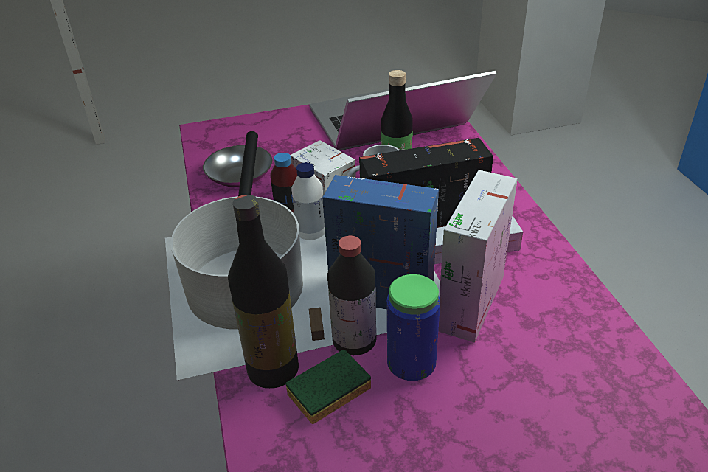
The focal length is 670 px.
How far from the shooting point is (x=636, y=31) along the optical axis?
3.66 m

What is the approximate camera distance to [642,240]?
7.512 feet

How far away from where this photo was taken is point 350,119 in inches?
52.38

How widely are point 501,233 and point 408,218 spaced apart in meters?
0.14

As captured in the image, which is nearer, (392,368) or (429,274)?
(392,368)

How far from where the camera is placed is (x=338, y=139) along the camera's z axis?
1.40m

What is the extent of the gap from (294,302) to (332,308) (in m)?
0.14

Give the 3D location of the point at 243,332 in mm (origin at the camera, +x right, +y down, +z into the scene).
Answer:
(-149, 129, 899)

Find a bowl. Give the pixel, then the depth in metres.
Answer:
(231, 164), 1.410 metres

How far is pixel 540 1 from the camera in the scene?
8.213ft

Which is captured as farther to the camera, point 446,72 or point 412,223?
point 446,72

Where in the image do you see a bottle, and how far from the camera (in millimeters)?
(283,180), 1220 millimeters

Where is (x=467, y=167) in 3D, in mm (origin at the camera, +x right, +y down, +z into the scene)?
(189, -114, 1123)

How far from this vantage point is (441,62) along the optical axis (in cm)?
343.5

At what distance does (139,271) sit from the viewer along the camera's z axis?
88.54 inches

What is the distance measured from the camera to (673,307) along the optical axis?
2.04 m

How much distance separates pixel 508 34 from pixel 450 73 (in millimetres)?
658

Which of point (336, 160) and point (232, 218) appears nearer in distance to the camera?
point (232, 218)

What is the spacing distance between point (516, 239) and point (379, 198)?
0.32 meters
